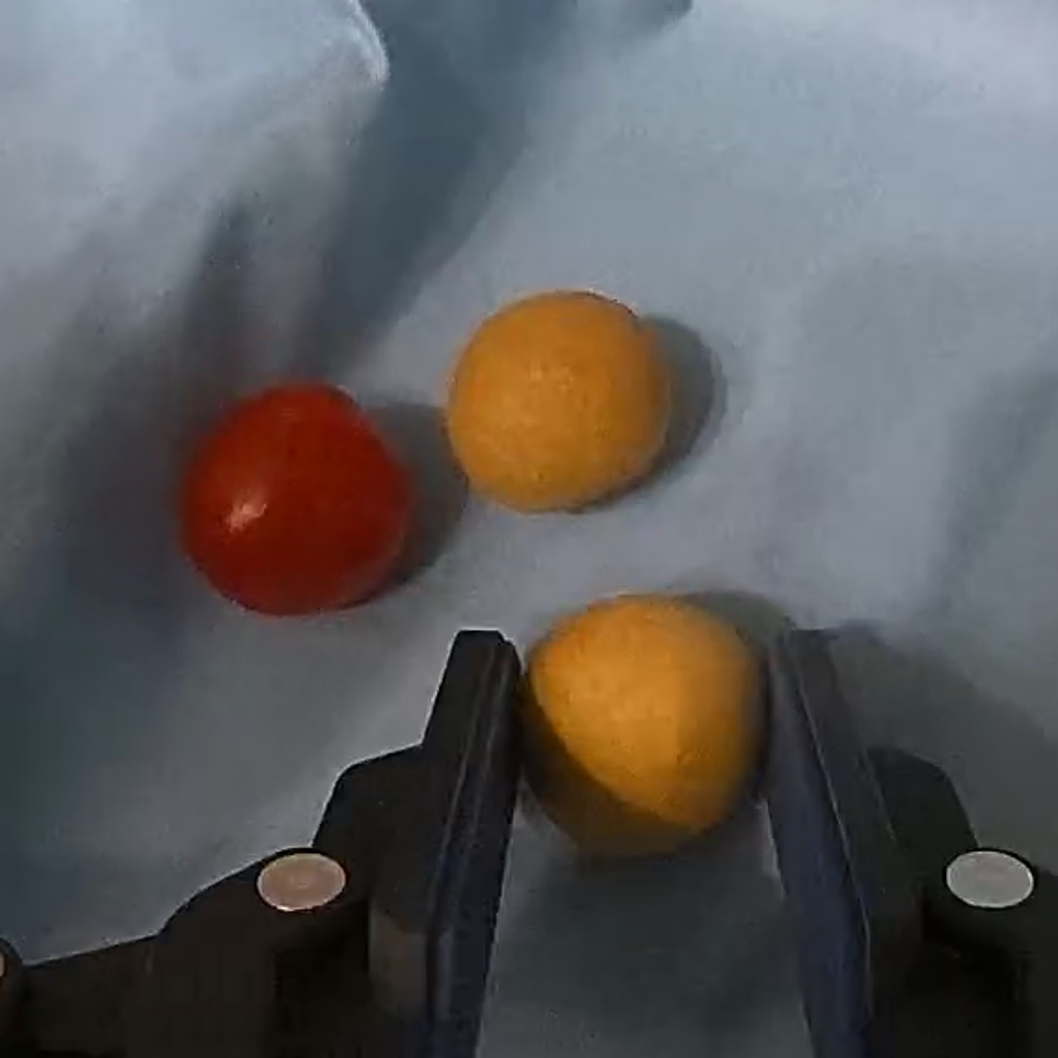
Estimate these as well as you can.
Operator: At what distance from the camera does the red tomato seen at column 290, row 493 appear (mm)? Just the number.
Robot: 124
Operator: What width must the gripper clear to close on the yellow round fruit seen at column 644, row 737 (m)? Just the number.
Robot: 0.023
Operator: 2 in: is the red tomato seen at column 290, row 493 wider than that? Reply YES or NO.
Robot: NO.
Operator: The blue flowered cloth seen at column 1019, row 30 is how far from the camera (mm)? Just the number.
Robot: 158
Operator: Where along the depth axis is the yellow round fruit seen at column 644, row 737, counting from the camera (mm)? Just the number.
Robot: 104
